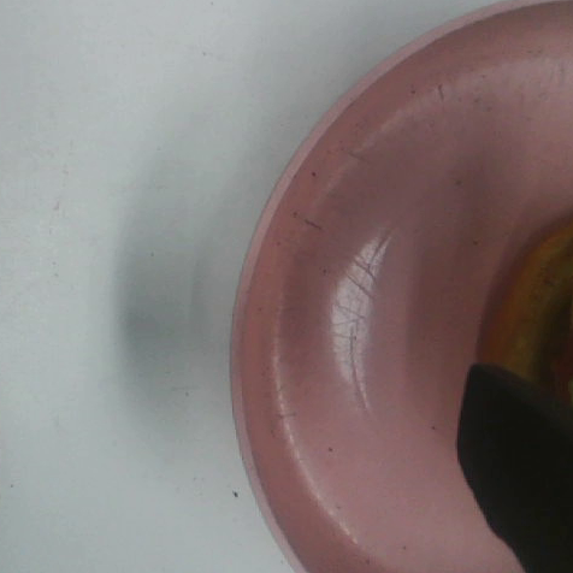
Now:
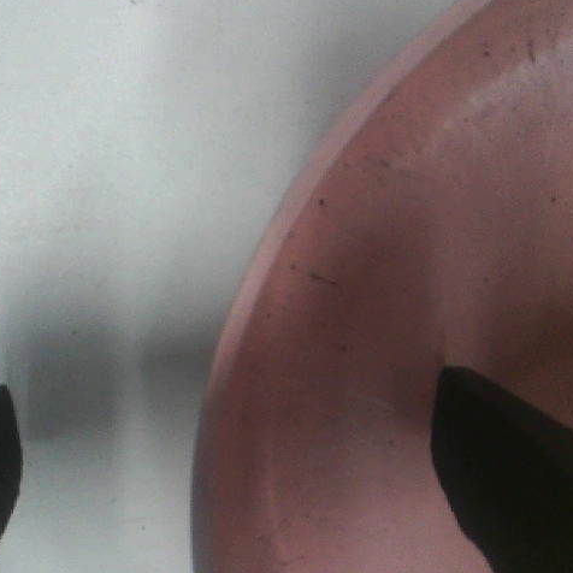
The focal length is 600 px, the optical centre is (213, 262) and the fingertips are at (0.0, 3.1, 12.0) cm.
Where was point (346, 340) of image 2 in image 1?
[326, 265]
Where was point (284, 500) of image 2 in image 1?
[284, 372]
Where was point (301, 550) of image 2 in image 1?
[294, 408]
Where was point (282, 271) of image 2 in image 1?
[287, 215]
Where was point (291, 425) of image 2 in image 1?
[290, 321]
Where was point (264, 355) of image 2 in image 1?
[274, 271]
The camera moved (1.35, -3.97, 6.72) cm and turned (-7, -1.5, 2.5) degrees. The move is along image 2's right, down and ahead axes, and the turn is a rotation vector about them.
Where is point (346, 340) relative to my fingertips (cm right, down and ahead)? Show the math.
In image 1: (326, 265)
Lens distortion: small
Corrected for the turn = (326, 265) rotated by (7, 1.5, -2.5) degrees = (342, 186)
Disparity in y = 186 − 340 = -154 px
Pixels from centre = 186 − 262 = -76 px
Depth = (focal length × move down − pixels from centre × move ahead) / disparity = (600 × (-3.97) − (-76) × 6.72) / (-154) = (-2382 − (-510.72)) / (-154) = -1871.28 / (-154) = 12.2 cm
Right of the camera = (x − centre x) × depth / focal length = (346 − 213) × 12.2 / 600 = 2.7 cm
Down from the camera = (y − centre y) × depth / focal length = (340 − 262) × 12.2 / 600 = 1.6 cm
Offset = (right, down, depth) − fingertips = (2.7, 1.6, 12.2) − (0.0, 3.1, 12.0) = (2.7, -1.5, 0.2) cm
Between the fingers? maybe
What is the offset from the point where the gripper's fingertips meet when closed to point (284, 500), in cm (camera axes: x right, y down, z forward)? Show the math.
In image 1: (284, 372)
Lens distortion: small
Corrected for the turn = (284, 372) rotated by (7, 1.5, -2.5) degrees = (302, 294)
Disparity in y = 294 − 500 = -206 px
Pixels from centre = 294 − 262 = 32 px
Depth = (focal length × move down − pixels from centre × move ahead) / disparity = (600 × (-3.97) − 32 × 6.72) / (-206) = (-2382 − 215.04) / (-206) = -2597.04 / (-206) = 12.6 cm
Right of the camera = (x − centre x) × depth / focal length = (284 − 213) × 12.6 / 600 = 1.5 cm
Down from the camera = (y − centre y) × depth / focal length = (500 − 262) × 12.6 / 600 = 5.0 cm
Offset = (right, down, depth) − fingertips = (1.5, 5.0, 12.6) − (0.0, 3.1, 12.0) = (1.5, 1.9, 0.6) cm
Between the fingers? no
